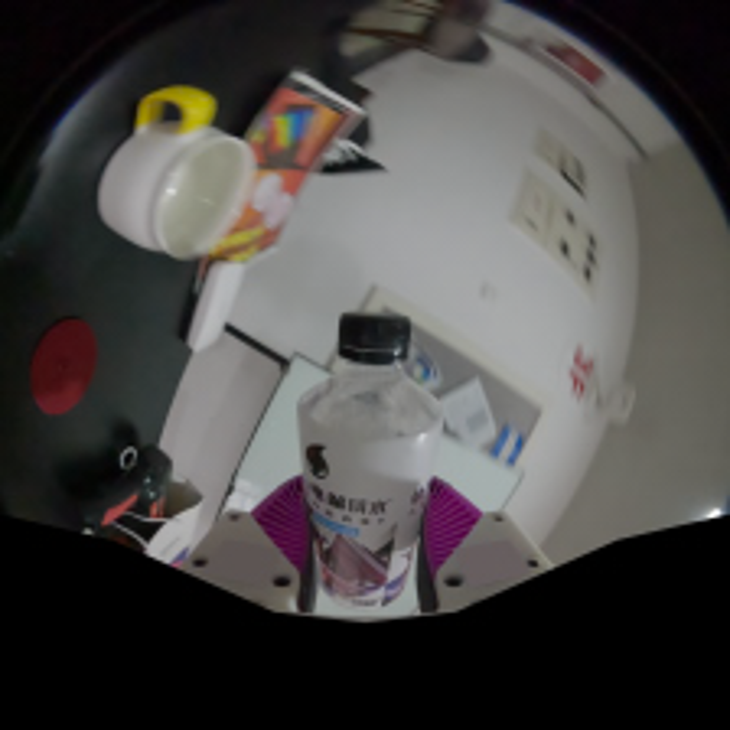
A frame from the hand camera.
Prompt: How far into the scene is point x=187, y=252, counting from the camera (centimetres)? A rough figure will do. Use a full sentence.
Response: The camera depth at point x=187, y=252 is 14 centimetres.

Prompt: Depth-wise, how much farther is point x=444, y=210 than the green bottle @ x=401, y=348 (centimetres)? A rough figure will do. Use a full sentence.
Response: I can't find the green bottle in this picture.

